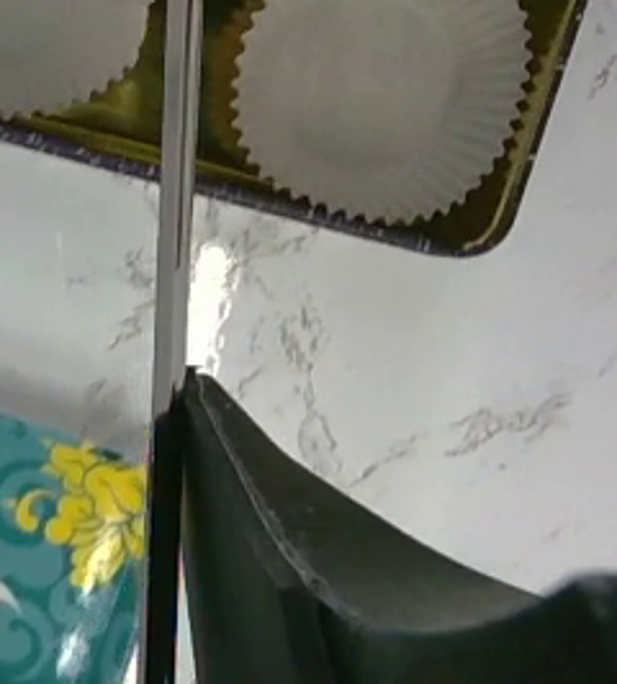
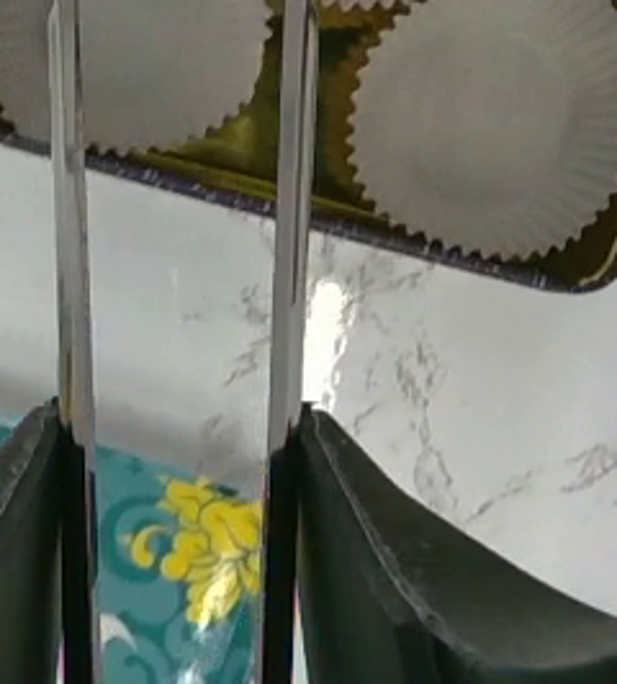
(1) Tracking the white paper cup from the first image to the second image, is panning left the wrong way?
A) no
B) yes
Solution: B
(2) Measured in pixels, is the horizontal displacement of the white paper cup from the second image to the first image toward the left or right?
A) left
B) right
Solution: A
